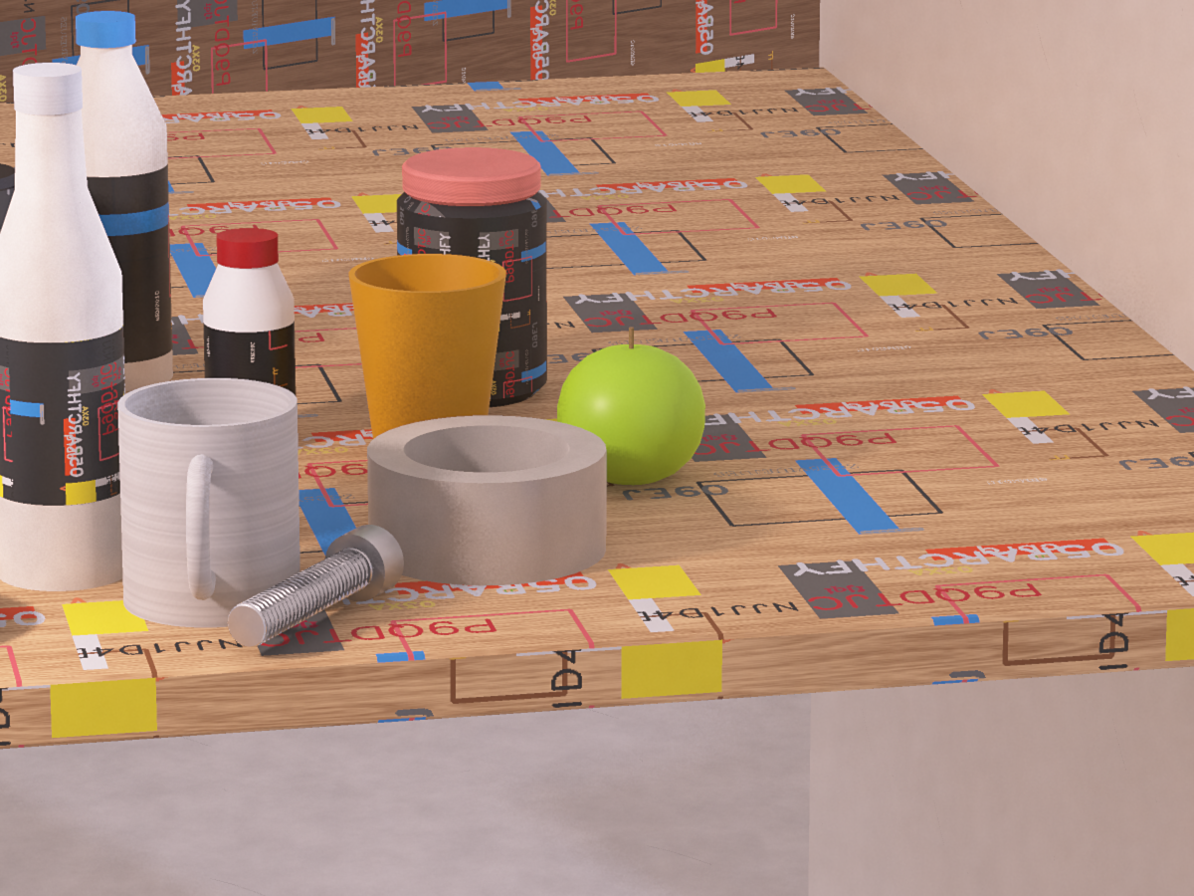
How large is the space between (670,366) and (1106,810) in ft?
1.769

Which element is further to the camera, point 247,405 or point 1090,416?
point 1090,416

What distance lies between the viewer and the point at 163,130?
248.3 cm

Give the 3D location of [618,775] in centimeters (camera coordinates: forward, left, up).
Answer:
(442.0, -1.9, -29.6)

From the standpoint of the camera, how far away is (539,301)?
2.471m

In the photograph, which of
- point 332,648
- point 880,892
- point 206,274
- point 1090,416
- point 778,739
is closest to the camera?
point 332,648

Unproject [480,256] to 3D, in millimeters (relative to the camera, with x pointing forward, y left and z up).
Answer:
(2441, 58, 96)

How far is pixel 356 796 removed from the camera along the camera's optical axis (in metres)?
4.366

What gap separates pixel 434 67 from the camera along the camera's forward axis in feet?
22.193

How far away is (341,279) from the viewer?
272.1cm

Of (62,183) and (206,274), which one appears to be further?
(206,274)

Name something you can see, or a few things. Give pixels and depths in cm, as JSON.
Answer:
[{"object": "mug", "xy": [206, 497], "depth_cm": 208.7}, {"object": "cup", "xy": [427, 336], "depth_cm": 234.9}]

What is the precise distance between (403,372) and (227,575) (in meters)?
0.256

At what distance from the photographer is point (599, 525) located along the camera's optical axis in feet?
7.291

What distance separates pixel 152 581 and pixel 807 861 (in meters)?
2.131

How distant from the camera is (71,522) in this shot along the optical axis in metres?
2.176

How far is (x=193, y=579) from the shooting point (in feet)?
6.873

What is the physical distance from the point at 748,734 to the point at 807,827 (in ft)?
0.810
